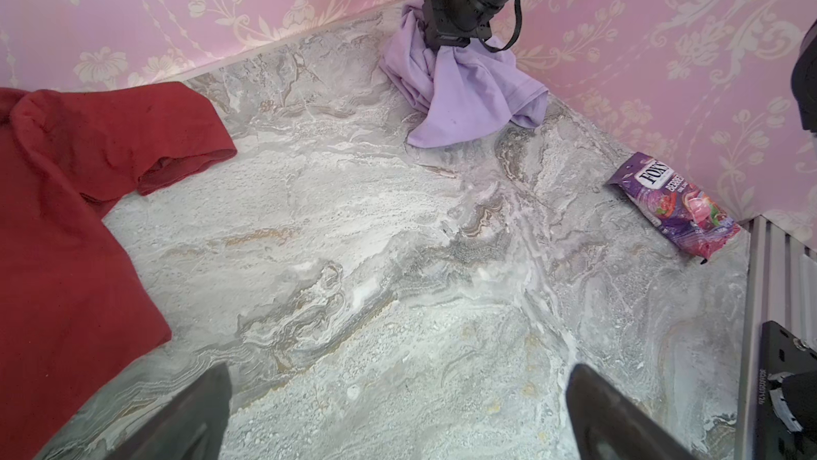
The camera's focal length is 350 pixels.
<question>Tell me the distance between the camera and the red cloth seen at x=32, y=314. Reply in plain English.</question>
<answer>Somewhere near 8.5 inches.</answer>
<question>Can you confirm the red cloth seen at x=32, y=314 lies to the right of the end effector?</question>
<answer>No</answer>
